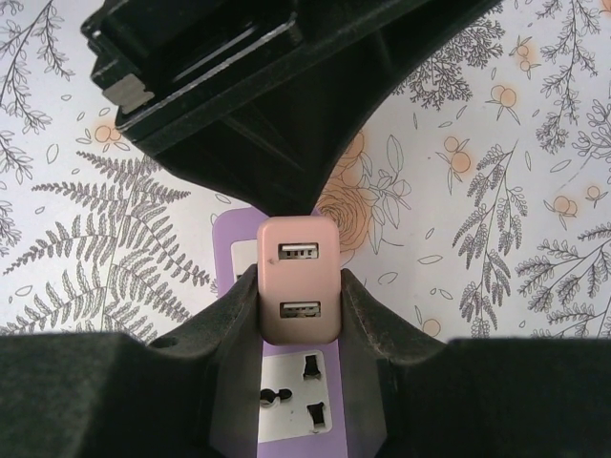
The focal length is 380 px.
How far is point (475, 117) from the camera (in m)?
0.207
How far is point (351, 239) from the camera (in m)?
0.195
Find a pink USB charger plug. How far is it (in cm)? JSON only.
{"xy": [298, 247], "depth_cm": 11.9}
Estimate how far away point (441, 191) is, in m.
0.201
